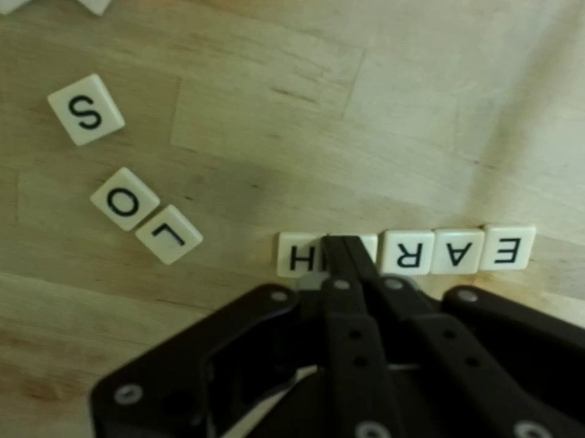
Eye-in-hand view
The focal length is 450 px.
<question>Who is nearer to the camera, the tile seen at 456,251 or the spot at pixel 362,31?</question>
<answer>the spot at pixel 362,31</answer>
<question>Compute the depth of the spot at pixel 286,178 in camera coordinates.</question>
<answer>16.3cm</answer>
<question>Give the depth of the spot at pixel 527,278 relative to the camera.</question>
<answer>19.0cm</answer>
